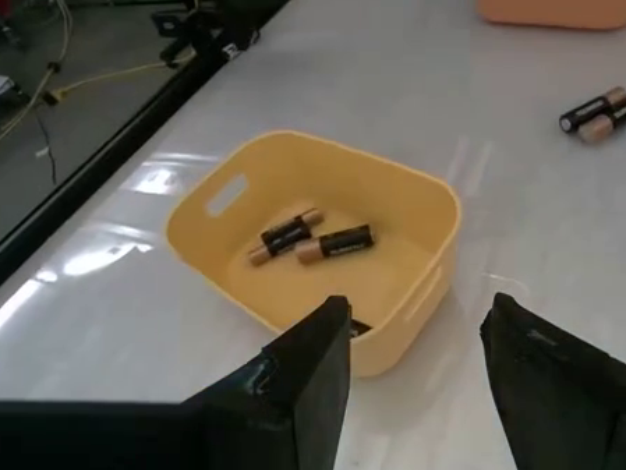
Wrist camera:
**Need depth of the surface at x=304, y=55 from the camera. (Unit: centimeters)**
The distance between the lens and the surface at x=304, y=55 is 47.9 centimeters.

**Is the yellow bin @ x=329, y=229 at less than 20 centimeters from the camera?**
no

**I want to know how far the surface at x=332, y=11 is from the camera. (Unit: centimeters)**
From the viewpoint of this photo, the surface at x=332, y=11 is 52.9 centimeters away.

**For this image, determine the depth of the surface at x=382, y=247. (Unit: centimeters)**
The camera is separated from the surface at x=382, y=247 by 27.8 centimeters.

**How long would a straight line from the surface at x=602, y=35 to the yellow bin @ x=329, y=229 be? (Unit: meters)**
The distance of the surface at x=602, y=35 from the yellow bin @ x=329, y=229 is about 0.290 meters.

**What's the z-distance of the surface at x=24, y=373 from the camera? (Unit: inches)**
Measured from the camera, the surface at x=24, y=373 is 12.2 inches away.

